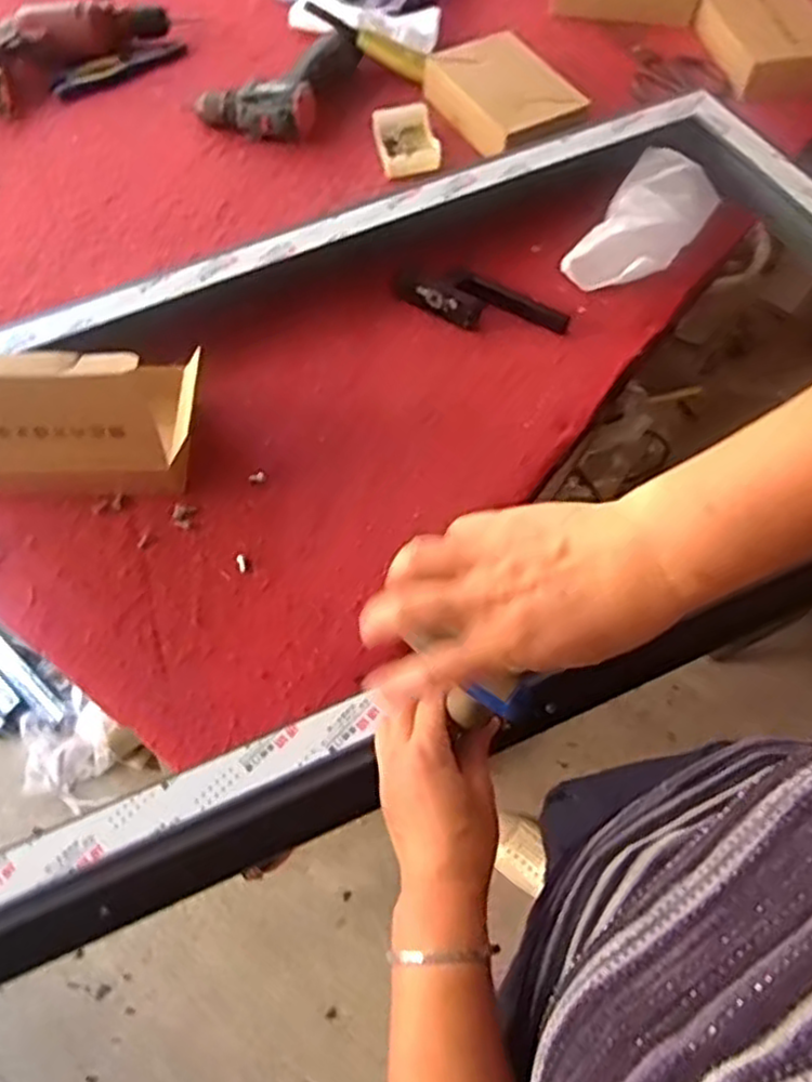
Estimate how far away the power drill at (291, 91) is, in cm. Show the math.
Edge pixels: (208, 126), (361, 53)
Real size ≈ 21.6 cm
Size in the image = √((361 − 208)² + (126 − 53)²) = 170 px
Focal length ≈ 770 px
Distance = focal length × real size / size in the image = 770 × 21.6 / 170 = 97.8 cm
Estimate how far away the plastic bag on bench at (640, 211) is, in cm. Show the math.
Edge pixels: (689, 158), (586, 293)
Real size ≈ 18.0 cm
Size in the image = √((689 − 586)² + (293 − 158)²) = 170 px
Distance = focal length × real size / size in the image = 770 × 18.0 / 170 = 81.5 cm
